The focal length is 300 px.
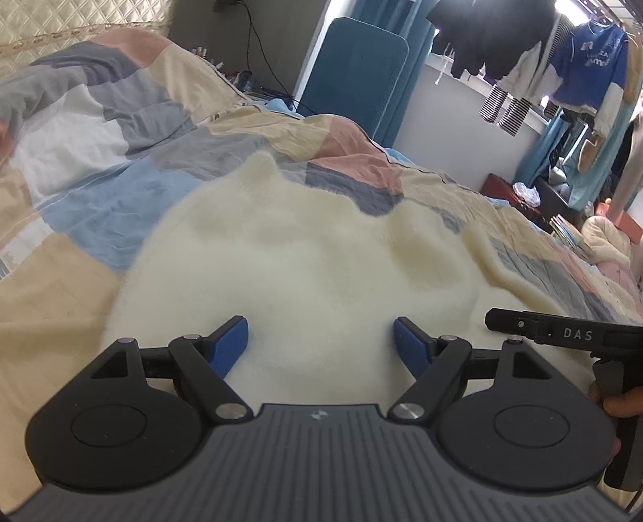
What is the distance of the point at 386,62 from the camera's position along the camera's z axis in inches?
42.89

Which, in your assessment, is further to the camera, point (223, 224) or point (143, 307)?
point (223, 224)

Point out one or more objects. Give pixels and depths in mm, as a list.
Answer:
- cream knit sweater (321, 257): 218 mm
- patchwork quilt (120, 192): 268 mm

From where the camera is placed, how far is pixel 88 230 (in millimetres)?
218

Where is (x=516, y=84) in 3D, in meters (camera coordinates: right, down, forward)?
(1.057, -0.921, 1.198)

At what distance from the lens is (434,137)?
2067 millimetres

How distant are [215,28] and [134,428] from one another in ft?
4.838

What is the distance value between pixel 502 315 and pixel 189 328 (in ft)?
0.724

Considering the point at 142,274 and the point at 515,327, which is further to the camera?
the point at 515,327

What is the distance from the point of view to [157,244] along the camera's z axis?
176 millimetres

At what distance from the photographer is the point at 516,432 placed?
0.046 meters

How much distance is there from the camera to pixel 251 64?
113.4 centimetres

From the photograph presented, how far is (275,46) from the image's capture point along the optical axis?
3.570 feet

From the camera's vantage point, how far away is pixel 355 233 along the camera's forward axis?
0.254m

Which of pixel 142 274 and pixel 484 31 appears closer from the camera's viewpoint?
pixel 142 274

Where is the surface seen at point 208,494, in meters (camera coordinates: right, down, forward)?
(-0.019, 0.040, 0.036)

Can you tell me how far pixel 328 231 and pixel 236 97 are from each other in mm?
476

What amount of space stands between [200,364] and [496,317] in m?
0.216
